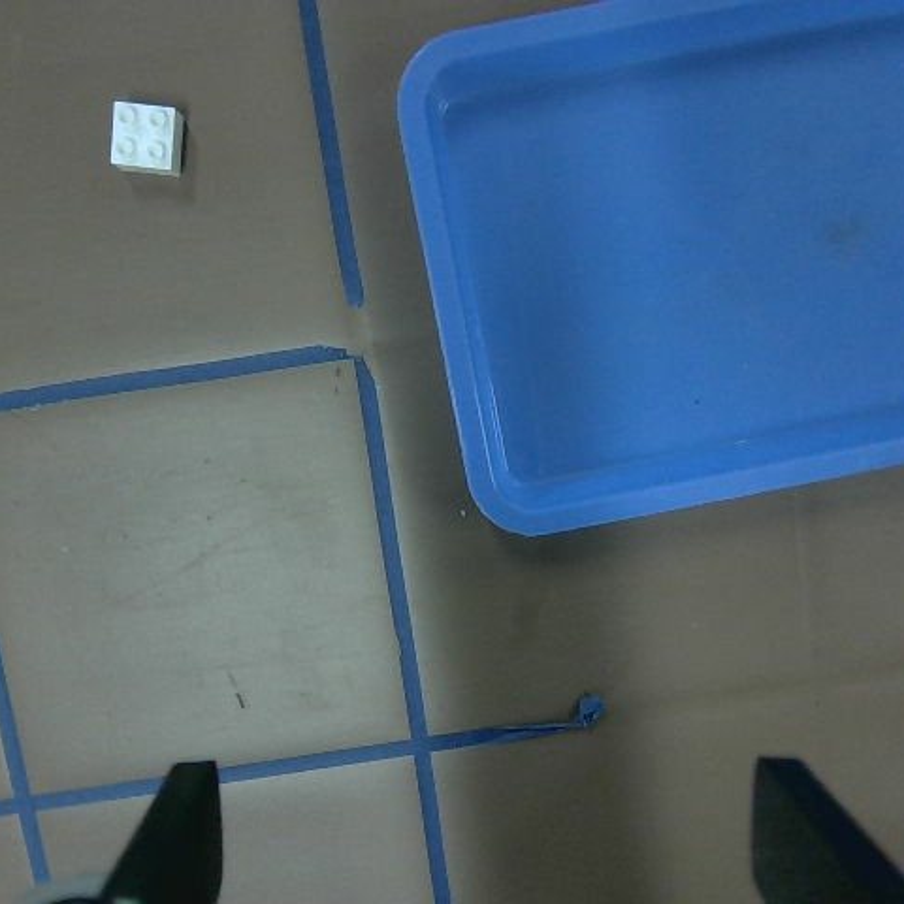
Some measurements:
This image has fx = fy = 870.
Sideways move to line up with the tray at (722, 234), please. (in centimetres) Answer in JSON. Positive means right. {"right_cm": 15.2}
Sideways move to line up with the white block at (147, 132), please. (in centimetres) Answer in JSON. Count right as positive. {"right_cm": -15.9}
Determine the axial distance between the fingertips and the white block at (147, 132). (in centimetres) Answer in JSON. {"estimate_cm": 31.9}
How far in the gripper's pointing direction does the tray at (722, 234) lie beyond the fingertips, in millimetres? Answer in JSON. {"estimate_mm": 346}
